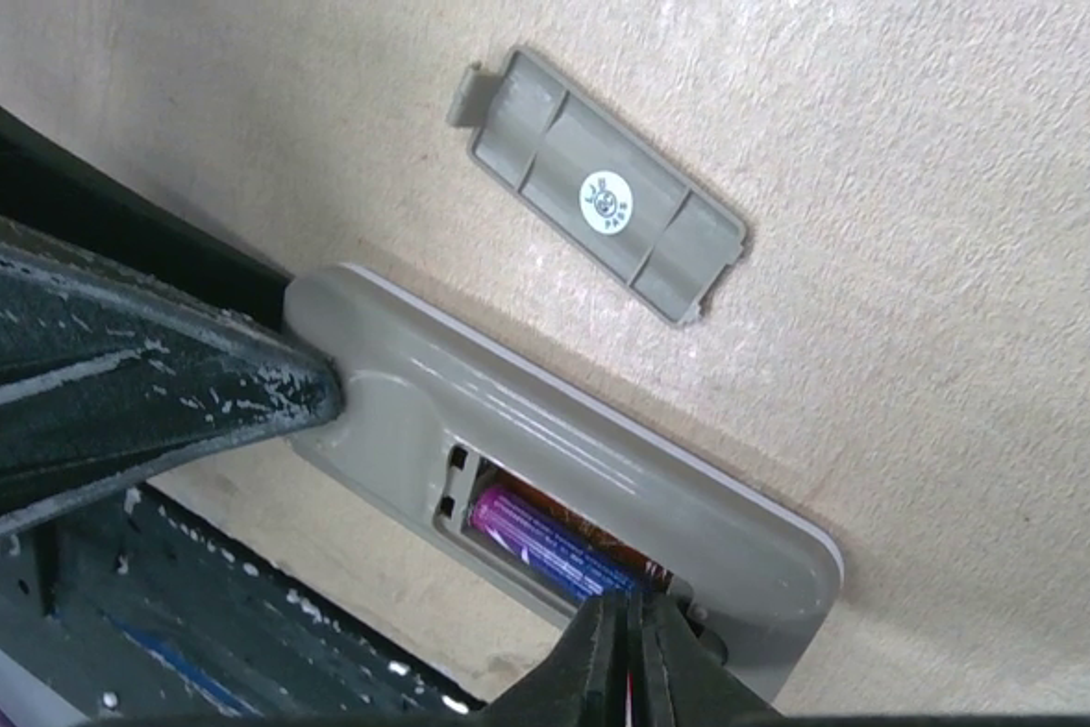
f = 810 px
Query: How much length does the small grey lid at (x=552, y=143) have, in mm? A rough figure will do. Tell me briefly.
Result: Roughly 60mm at its longest.
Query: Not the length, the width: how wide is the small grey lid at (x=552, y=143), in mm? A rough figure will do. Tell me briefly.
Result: It's about 22mm across.
